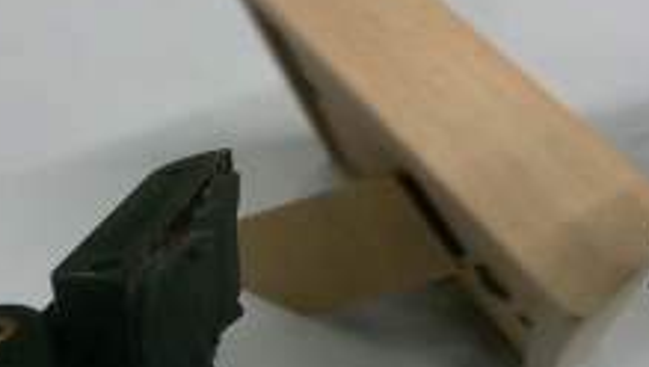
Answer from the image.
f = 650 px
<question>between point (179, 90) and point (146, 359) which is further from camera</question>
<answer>point (179, 90)</answer>
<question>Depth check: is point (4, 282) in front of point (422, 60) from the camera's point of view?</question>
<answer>no</answer>
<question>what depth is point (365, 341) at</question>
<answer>21.4 cm</answer>
